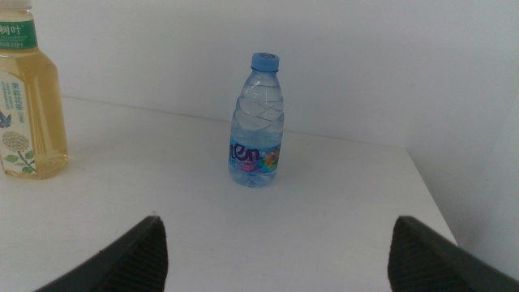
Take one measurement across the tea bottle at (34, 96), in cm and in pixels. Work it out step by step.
Real span ≈ 17.3 cm
Edges: (34, 23), (34, 178)
Span in pixels = 178 − 23 = 155 px
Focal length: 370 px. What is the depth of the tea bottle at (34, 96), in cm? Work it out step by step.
Depth = focal length × real span / span in pixels = 370 × 17.3 / 155 = 41.3 cm
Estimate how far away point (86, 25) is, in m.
0.608
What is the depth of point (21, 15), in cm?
36.1
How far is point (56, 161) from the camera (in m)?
0.439
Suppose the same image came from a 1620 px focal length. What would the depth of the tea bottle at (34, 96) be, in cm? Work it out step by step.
Depth = focal length × real span / span in pixels = 1620 × 17.3 / 155 = 180.8 cm
